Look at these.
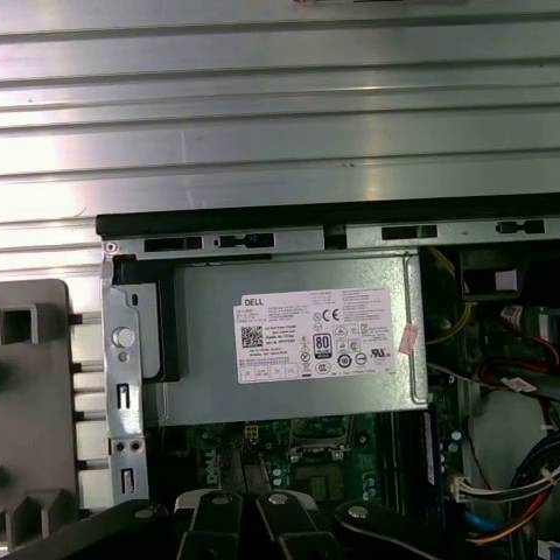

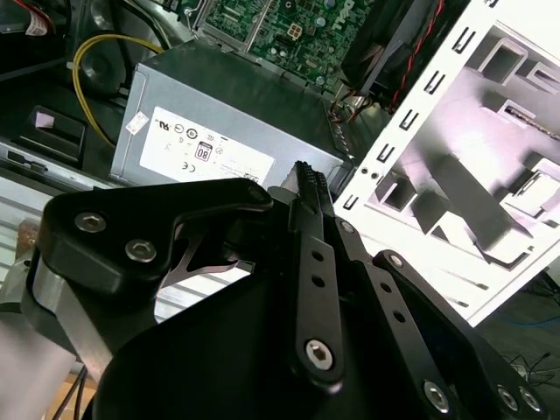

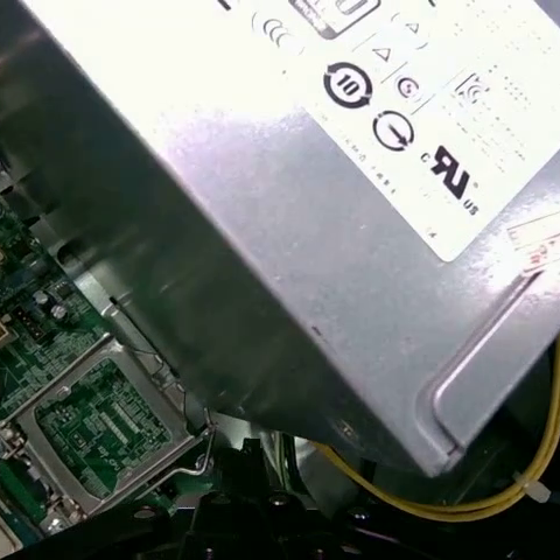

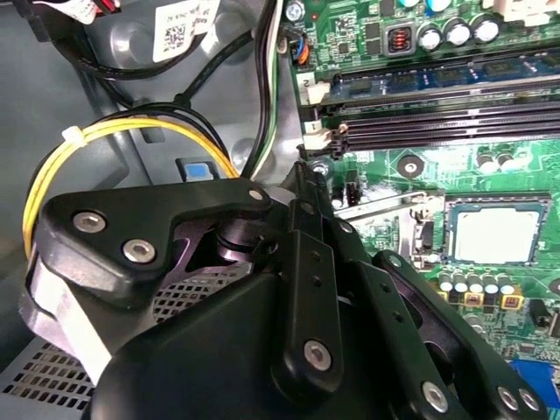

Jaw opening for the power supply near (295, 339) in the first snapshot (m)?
0.079 metres
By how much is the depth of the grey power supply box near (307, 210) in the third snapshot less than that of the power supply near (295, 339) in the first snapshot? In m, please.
0.170 metres
